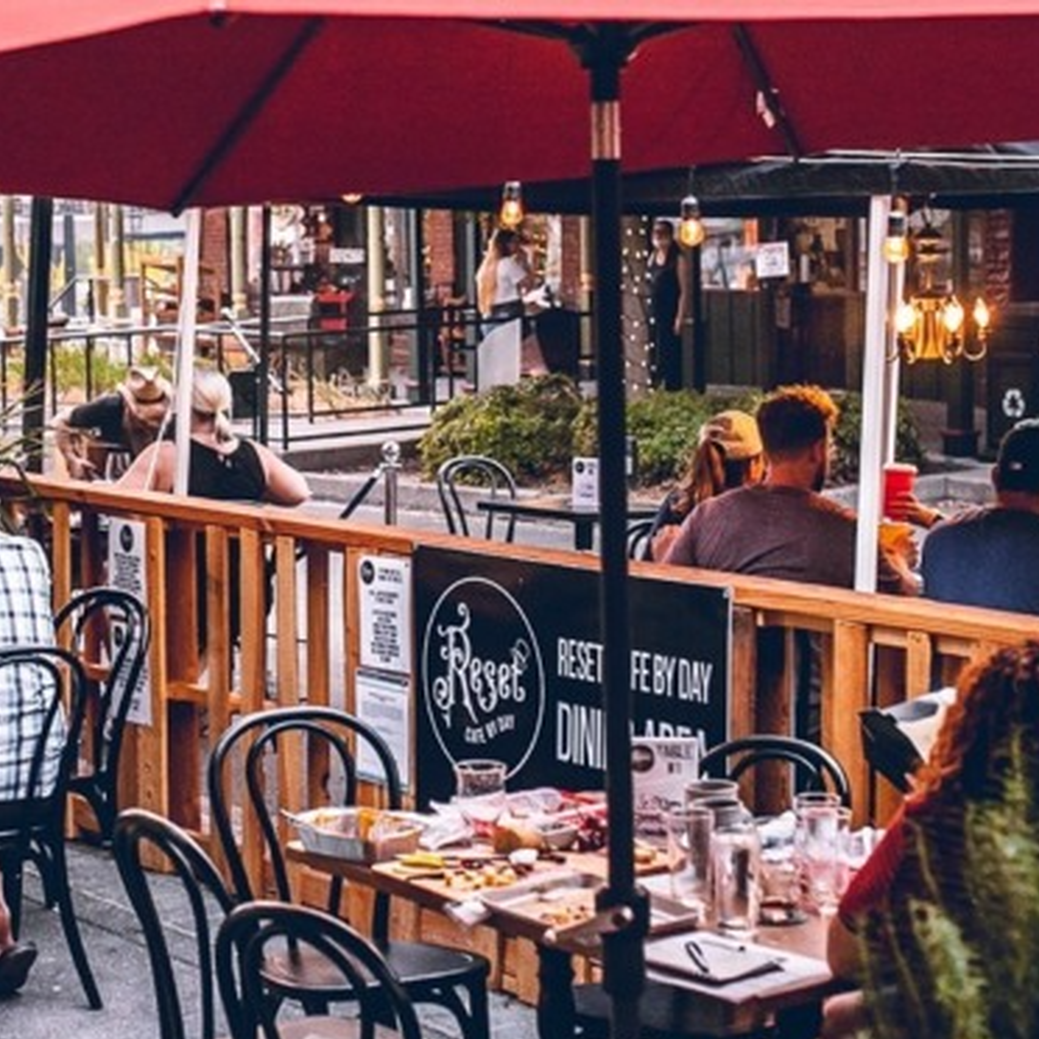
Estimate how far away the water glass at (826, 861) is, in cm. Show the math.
Edges: (823, 793), (823, 914)
Actual size ≈ 23.2 cm
Apparent size = 914 - 793 = 121 px
Focal length ≈ 2690 px
Depth = focal length × actual size / apparent size = 2690 × 23.2 / 121 = 515.8 cm
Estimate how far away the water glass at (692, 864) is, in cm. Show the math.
Edges: (693, 803), (700, 909)
Actual size ≈ 20.3 cm
Apparent size = √((700 - 693)² + (909 - 803)²) = 106 px
Depth = focal length × actual size / apparent size = 2690 × 20.3 / 106 = 515.2 cm
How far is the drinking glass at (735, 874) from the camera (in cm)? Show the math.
Edges: (738, 824), (738, 936)
Actual size ≈ 21.0 cm
Apparent size = 936 - 824 = 112 px
Depth = focal length × actual size / apparent size = 2690 × 21.0 / 112 = 504.4 cm
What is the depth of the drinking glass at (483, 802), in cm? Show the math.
Edges: (485, 759), (485, 836)
Actual size ≈ 16.6 cm
Apparent size = 836 - 759 = 77 px
Depth = focal length × actual size / apparent size = 2690 × 16.6 / 77 = 579.9 cm
